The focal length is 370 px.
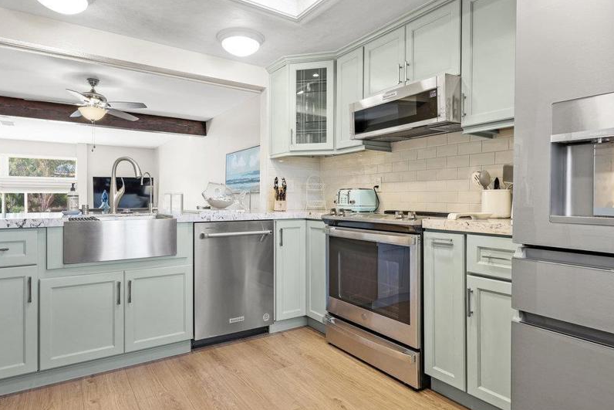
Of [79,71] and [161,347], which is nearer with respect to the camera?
[161,347]

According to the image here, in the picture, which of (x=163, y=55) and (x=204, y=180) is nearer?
(x=163, y=55)

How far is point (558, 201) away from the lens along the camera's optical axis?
1.22 m

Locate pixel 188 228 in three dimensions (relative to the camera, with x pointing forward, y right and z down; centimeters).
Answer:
(247, -82, 16)

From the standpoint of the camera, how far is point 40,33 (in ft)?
7.58

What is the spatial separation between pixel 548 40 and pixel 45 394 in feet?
9.02

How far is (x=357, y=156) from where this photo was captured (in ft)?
10.6

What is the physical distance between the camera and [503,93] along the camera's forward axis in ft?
6.56

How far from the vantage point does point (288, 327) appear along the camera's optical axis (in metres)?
3.01

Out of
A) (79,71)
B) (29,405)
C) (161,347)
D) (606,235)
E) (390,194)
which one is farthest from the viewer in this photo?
(79,71)

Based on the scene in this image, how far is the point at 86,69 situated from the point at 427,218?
372 centimetres

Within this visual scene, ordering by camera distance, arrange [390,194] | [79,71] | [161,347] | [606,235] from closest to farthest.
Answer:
1. [606,235]
2. [161,347]
3. [390,194]
4. [79,71]

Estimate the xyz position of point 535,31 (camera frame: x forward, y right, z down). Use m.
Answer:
(1.25, 0.73, -0.56)

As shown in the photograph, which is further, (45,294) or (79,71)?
(79,71)

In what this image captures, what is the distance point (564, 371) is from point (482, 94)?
1.43 meters

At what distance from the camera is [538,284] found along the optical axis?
124cm

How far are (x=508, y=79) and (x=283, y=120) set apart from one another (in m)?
1.74

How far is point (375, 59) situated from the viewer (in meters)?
2.71

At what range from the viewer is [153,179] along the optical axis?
8.76 metres

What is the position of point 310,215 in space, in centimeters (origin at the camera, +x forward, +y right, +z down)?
(299, 2, 8)

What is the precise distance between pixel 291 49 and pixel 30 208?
25.3ft

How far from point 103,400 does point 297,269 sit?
1.58 m

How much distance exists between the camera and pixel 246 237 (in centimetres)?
273
